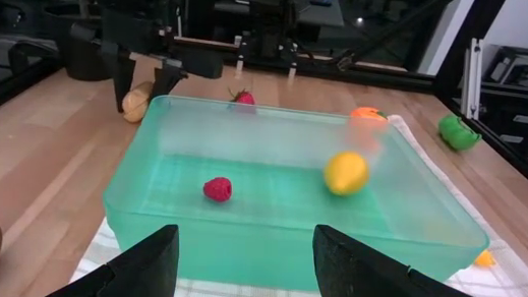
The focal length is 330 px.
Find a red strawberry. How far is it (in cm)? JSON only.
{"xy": [218, 188], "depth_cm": 30.9}
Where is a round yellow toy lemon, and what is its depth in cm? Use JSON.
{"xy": [347, 168], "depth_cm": 32.6}
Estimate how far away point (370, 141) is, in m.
0.363
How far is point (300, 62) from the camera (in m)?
0.676
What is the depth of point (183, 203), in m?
0.313
